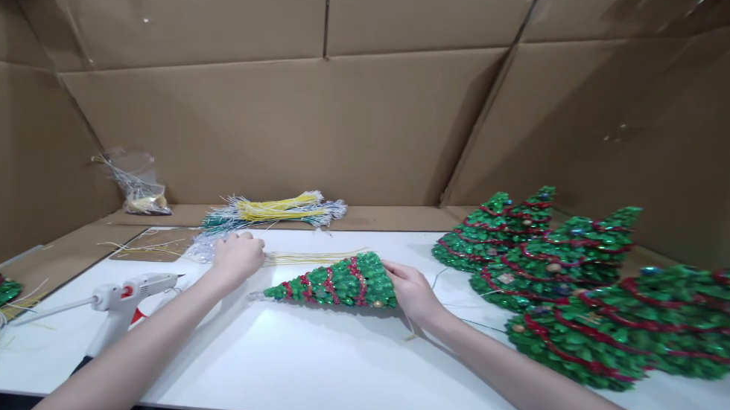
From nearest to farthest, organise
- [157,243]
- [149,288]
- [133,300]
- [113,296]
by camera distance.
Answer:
[113,296]
[133,300]
[149,288]
[157,243]

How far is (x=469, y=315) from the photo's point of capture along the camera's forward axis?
1.141 ft

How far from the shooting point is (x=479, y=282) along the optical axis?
0.41 meters

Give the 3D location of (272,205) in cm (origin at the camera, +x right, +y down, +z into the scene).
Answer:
(-23.2, -0.2, 56.7)

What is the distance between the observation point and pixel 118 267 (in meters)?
0.30

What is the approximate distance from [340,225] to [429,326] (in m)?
0.36

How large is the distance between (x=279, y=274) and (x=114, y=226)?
0.49 meters

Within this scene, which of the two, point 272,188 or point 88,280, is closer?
point 88,280

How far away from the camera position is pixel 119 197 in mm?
515

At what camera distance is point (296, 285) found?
0.30m

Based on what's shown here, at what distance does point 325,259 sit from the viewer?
0.43 metres

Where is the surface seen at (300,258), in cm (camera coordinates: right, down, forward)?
(-11.7, 13.4, 41.9)

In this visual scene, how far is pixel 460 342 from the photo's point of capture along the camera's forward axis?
262mm

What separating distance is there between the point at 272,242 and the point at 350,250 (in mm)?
165

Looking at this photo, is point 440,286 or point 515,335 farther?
point 440,286

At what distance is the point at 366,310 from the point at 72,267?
0.53 meters

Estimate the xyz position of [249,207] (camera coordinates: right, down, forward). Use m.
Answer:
(-0.269, 0.001, 0.513)

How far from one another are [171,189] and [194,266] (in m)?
0.42

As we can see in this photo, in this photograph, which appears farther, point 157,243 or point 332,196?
point 332,196

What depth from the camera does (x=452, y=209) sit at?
76.5 cm

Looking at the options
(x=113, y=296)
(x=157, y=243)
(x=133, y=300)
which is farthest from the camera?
(x=157, y=243)

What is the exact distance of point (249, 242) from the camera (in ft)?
1.06

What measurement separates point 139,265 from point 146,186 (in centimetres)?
36.1
